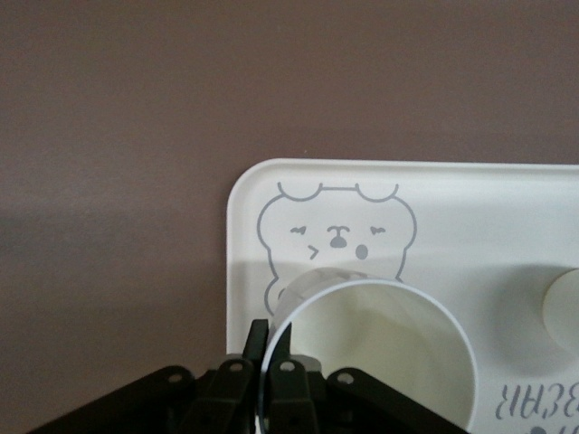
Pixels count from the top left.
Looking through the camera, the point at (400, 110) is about 23.0 centimeters away.
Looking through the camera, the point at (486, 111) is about 23.4 centimeters away.
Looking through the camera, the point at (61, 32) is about 21.7 centimeters away.
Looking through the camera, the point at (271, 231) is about 22.3 centimeters away.
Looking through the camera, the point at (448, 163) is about 22.5 centimeters away.
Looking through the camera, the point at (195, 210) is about 22.4 centimeters away.
